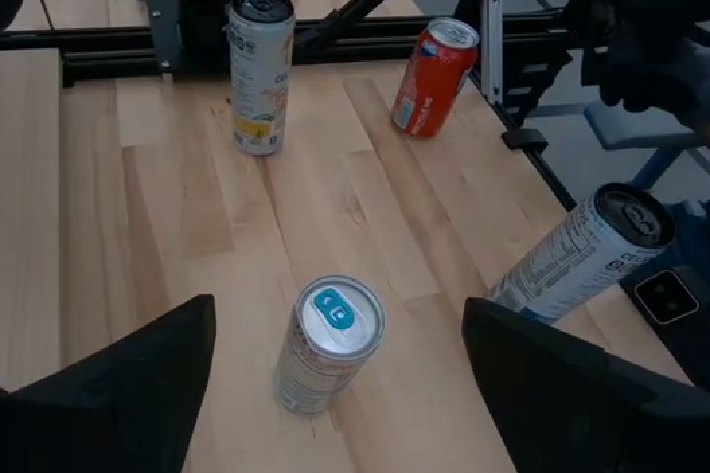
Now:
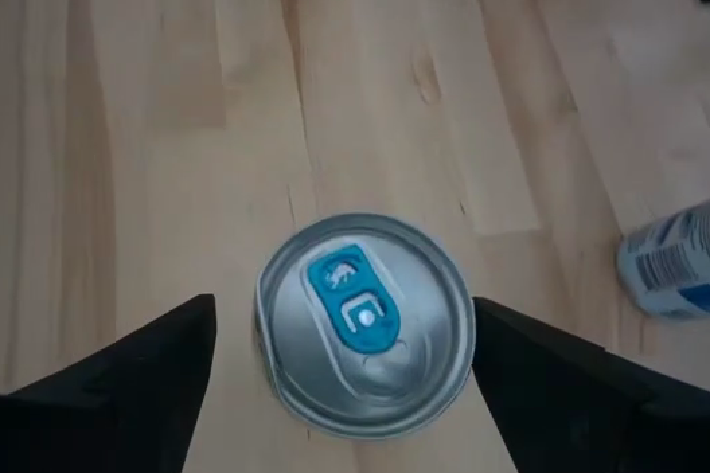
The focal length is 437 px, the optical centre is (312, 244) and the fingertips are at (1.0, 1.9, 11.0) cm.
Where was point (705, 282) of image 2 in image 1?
[524, 306]
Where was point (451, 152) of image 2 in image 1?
[377, 252]
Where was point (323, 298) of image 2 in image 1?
[321, 310]
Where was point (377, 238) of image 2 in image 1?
[340, 285]
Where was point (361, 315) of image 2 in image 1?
[338, 314]
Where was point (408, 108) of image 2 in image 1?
[346, 228]
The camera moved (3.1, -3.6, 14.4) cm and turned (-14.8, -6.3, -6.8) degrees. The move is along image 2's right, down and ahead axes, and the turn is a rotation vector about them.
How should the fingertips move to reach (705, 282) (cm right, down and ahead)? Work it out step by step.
In image 1: (524, 306)
Lens distortion: small
With the camera's turn undone = (524, 306) rotated by (14.8, 6.3, 6.8) degrees = (582, 222)
Shift in x = 582 - 705 = -123 px
Pixels from centre = 582 - 312 = 270 px
Depth = (focal length · move right - pixels from centre · move ahead) / shift = (437 · 3.1 - 270 · 14.4) / (-123) = (1354.7 - 3888) / (-123) = -2533.3 / (-123) = 20.6 cm
Right of the camera ≈ 18.8 cm
Down from the camera ≈ 1.8 cm
Offset = (right, down, depth) - fingertips = (18.8, 1.8, 20.6) - (1.0, 1.9, 11.0) = (17.8, -0.1, 9.6) cm
If I closed now, would that point be between the fingertips? no
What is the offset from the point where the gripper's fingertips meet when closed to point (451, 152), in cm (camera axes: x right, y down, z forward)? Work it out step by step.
In image 1: (377, 252)
Lens distortion: small
With the camera's turn undone = (377, 252) rotated by (14.8, 6.3, 6.8) degrees = (435, 147)
Shift in x = 435 - 451 = -16 px
Pixels from centre = 435 - 312 = 123 px
Depth = (focal length · move right - pixels from centre · move ahead) / shift = (437 · 3.1 - 123 · 14.4) / (-16) = (1354.7 - 1771.2) / (-16) = -416.5 / (-16) = 26.0 cm
Right of the camera = (x - centre x) · depth / focal length = (451 - 312) · 26.0 / 437 = 8.3 cm
Down from the camera = (y - centre y) · depth / focal length = (152 - 244) · 26.0 / 437 = -5.5 cm
Offset = (right, down, depth) - fingertips = (8.3, -5.5, 26.0) - (1.0, 1.9, 11.0) = (7.3, -7.4, 15.0) cm
If I closed now, would that point be between the fingertips? no
